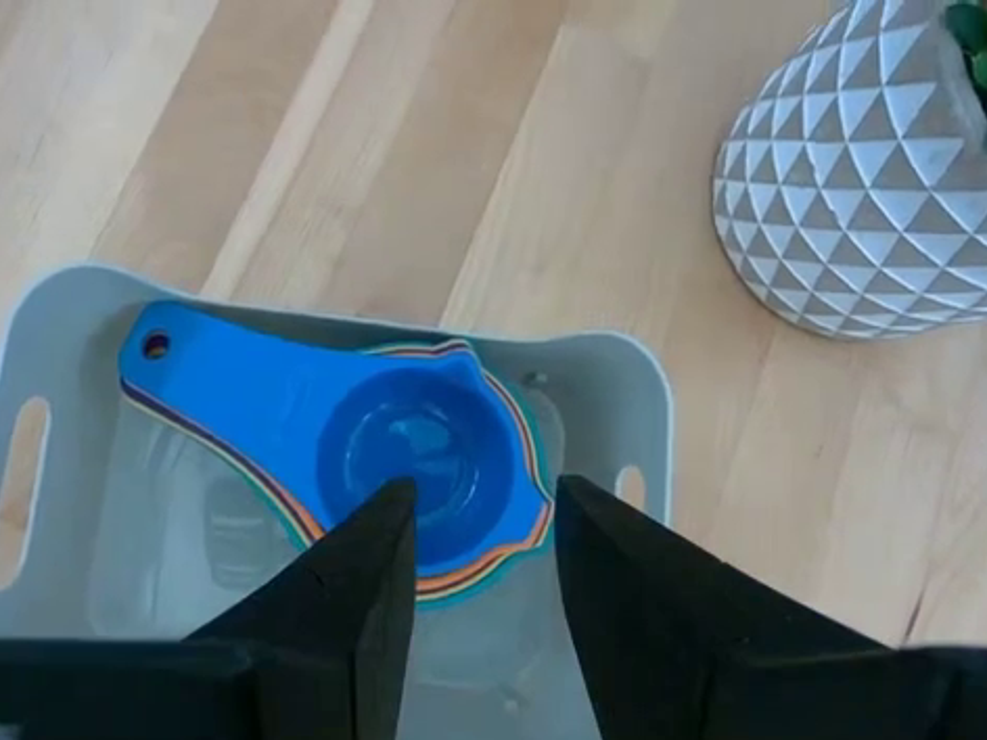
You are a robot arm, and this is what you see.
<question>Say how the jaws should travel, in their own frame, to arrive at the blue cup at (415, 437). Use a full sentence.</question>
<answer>The gripper should go 1.2 centimeters left, 3.5 centimeters down and 10.0 centimeters forward.</answer>
